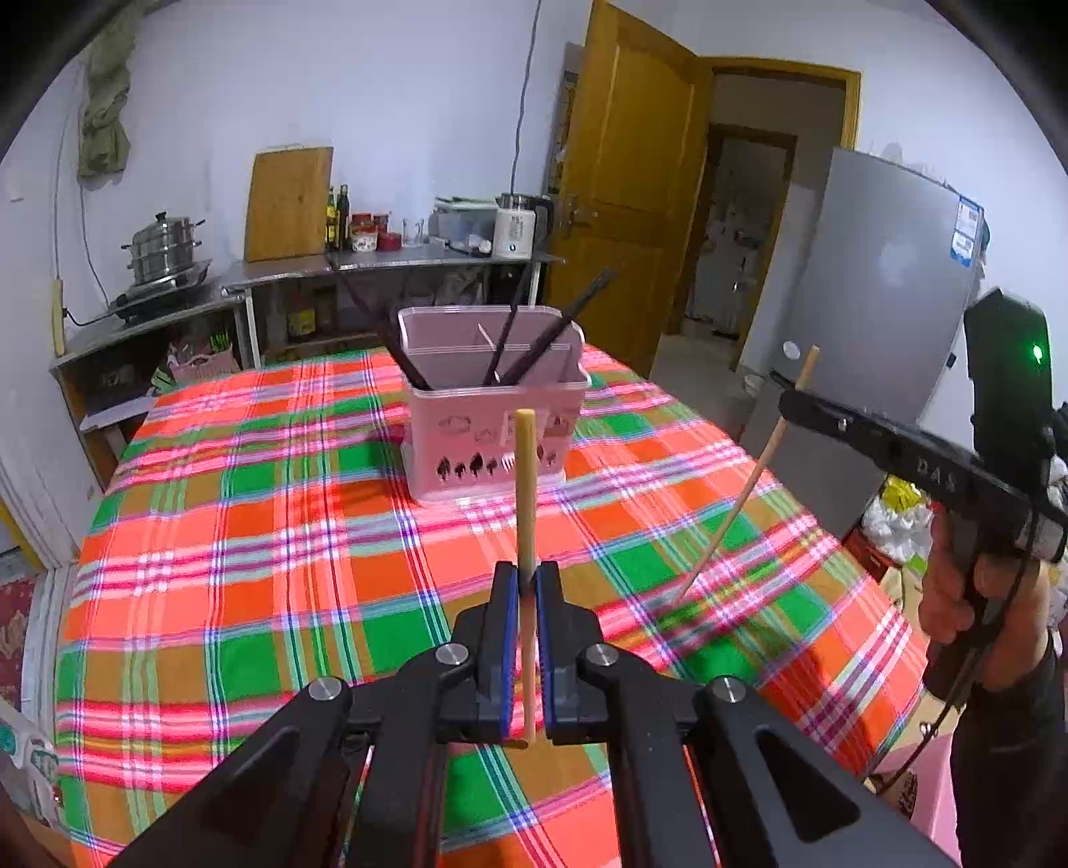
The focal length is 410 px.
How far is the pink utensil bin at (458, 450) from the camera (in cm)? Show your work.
True span ≈ 14.0 cm
Edges: (408, 405), (583, 401)
Span in pixels = sqrt((583 - 408)^2 + (405 - 401)^2) = 175 px
Distance from the camera = focal length * true span / span in pixels = 410 * 14.0 / 175 = 32.8 cm
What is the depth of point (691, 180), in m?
1.566
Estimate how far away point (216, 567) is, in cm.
24.5
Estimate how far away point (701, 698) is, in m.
0.065
